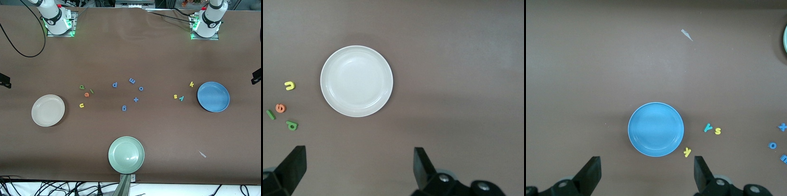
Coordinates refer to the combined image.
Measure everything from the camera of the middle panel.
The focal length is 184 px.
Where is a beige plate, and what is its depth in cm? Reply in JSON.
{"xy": [357, 81], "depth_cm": 52.2}
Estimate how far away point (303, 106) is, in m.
0.538
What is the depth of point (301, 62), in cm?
51.8
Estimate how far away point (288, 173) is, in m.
0.118
